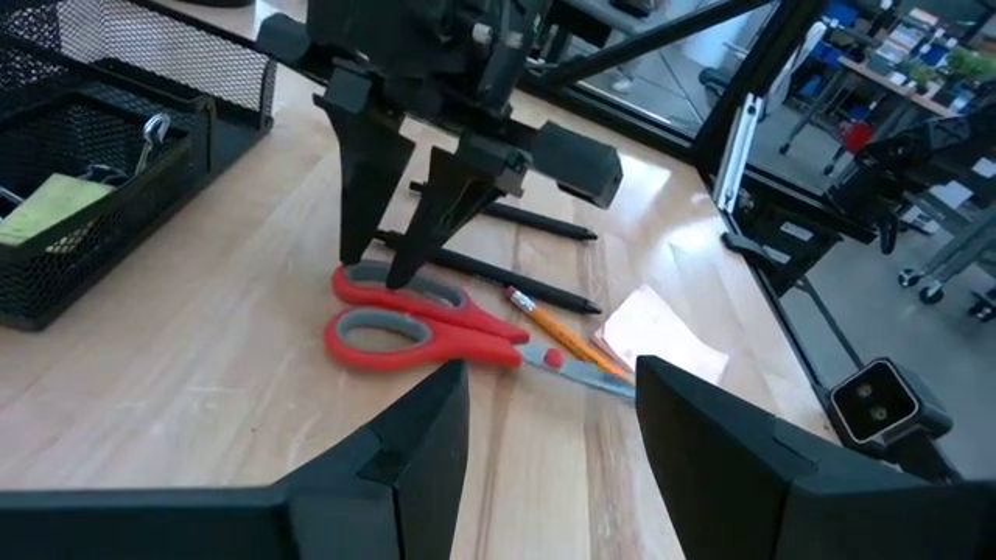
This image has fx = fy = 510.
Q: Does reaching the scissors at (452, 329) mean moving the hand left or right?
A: Left
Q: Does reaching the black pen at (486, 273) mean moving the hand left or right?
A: Left
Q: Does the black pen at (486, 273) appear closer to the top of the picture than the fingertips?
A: Yes
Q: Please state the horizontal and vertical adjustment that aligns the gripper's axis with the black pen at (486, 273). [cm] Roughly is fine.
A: 2 cm to the left and 4 cm down
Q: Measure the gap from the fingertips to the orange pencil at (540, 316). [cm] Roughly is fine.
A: 17 cm
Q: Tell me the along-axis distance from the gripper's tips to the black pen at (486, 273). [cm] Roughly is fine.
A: 18 cm
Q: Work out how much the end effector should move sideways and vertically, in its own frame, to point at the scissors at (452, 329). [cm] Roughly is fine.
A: 3 cm to the left and 5 cm down
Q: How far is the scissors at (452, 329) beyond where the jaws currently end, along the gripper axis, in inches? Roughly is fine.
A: 5 in
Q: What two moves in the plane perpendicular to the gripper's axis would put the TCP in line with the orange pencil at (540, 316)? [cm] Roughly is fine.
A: 1 cm to the right and 6 cm down
